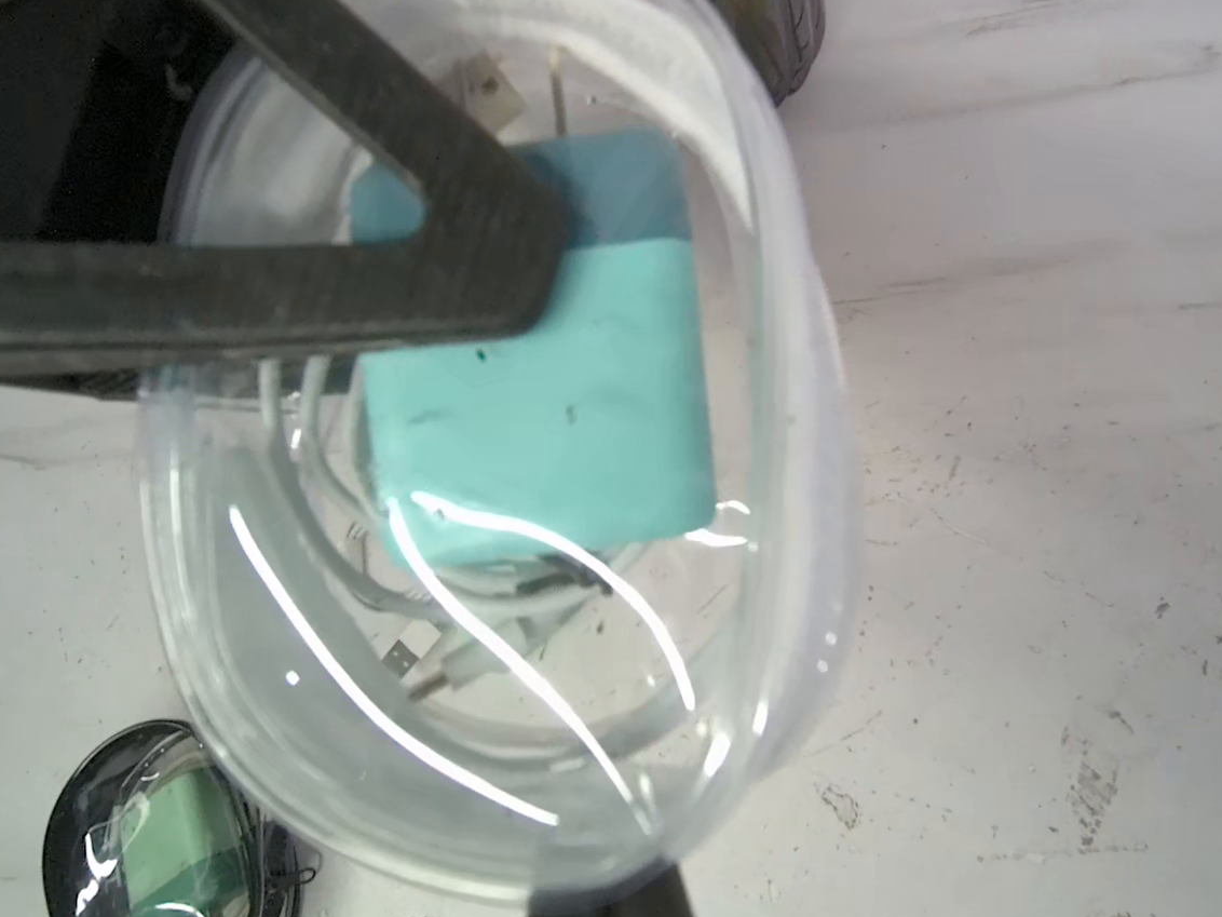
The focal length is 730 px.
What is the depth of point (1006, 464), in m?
0.302
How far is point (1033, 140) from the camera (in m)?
0.357
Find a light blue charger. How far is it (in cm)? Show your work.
Position in the image: (552, 426)
Edges: (358, 364), (699, 333)
Span in the image = sqrt((699 - 358)^2 + (364 - 333)^2) = 342 px
Physical span: about 4.0 cm
Distance = focal length * physical span / span in the image = 730 * 4.0 / 342 = 8.5 cm
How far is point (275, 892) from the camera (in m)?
0.280
